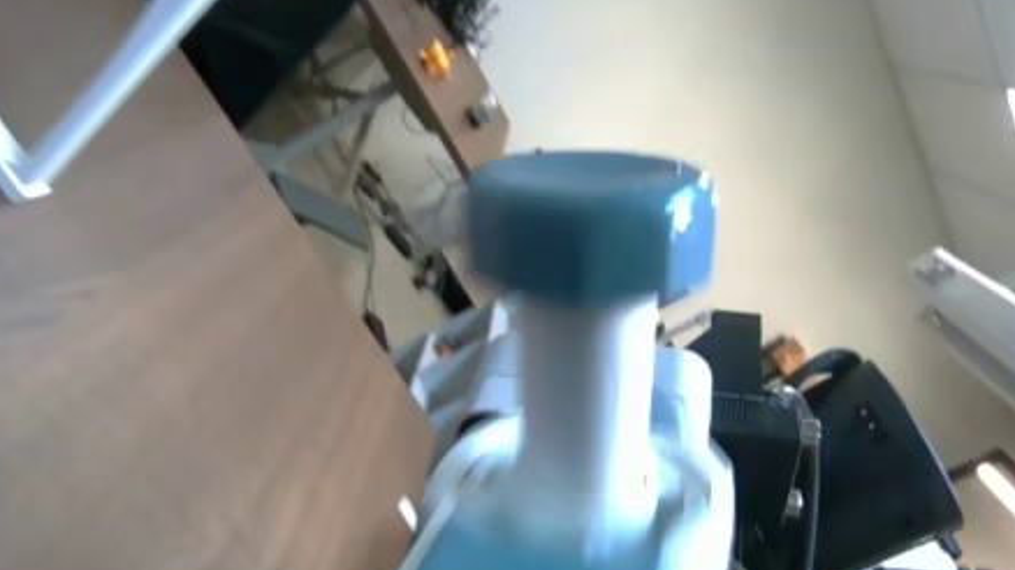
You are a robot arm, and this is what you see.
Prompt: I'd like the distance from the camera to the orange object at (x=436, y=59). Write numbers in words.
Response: two hundred thirty-six centimetres

